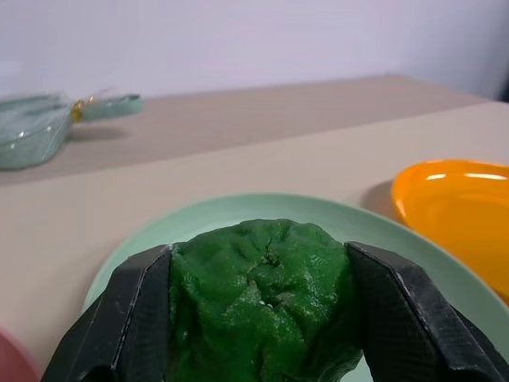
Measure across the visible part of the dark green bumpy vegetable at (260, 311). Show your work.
True size ≈ 4.6 cm
Edges: (170, 320), (357, 303)
Apparent size = √((357 − 170)² + (320 − 303)²) = 188 px
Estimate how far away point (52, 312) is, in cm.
17.4
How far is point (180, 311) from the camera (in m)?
0.088
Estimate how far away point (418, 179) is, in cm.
31.2
